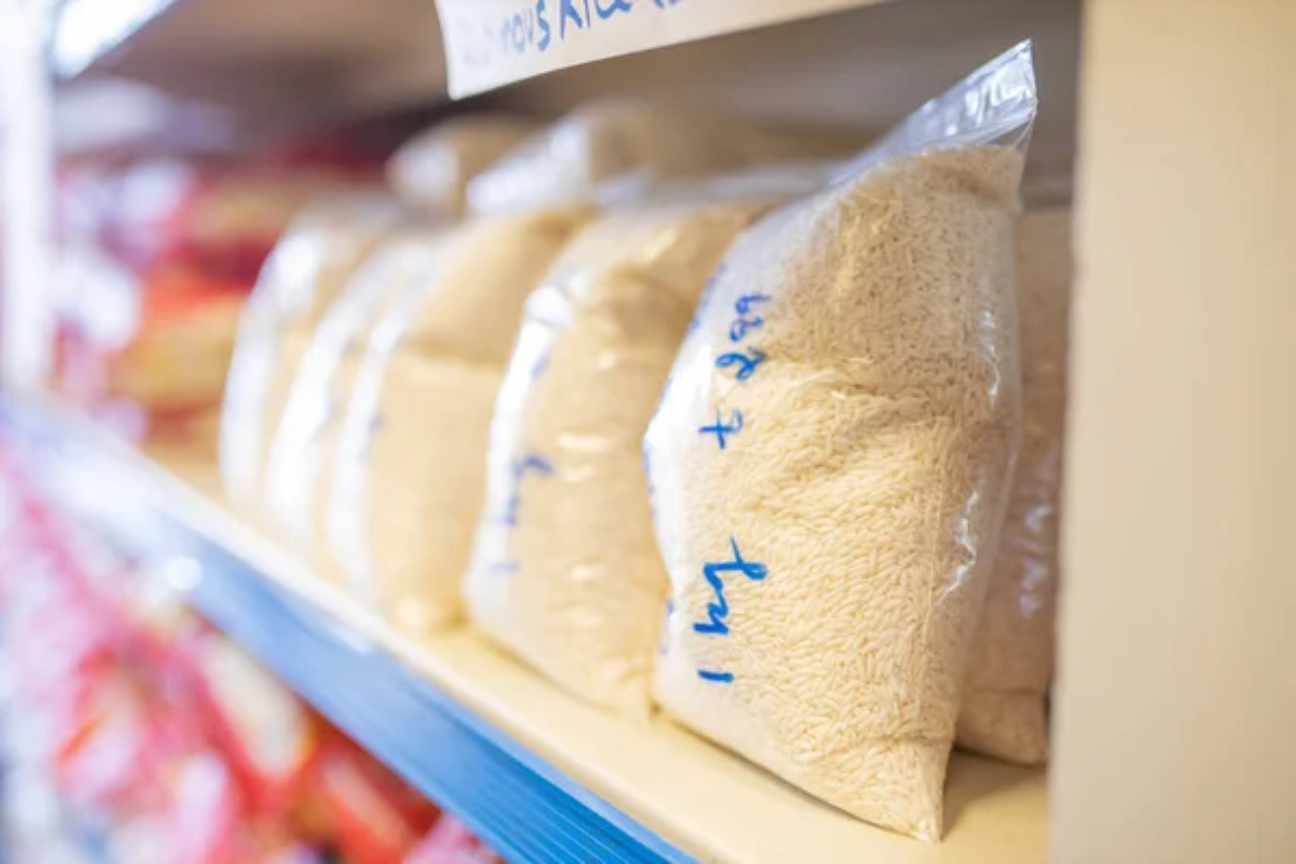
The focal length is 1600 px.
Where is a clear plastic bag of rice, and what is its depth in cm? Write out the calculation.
Pixel: (847, 459)
Edges: (789, 776), (932, 102)
Size in pixels = sqrt((932 - 789)^2 + (776 - 102)^2) = 689 px
Real size ≈ 21.0 cm
Distance = focal length * real size / size in pixels = 1600 * 21.0 / 689 = 48.8 cm
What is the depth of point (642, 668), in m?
0.577
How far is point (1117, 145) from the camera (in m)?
0.377
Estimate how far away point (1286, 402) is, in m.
0.364
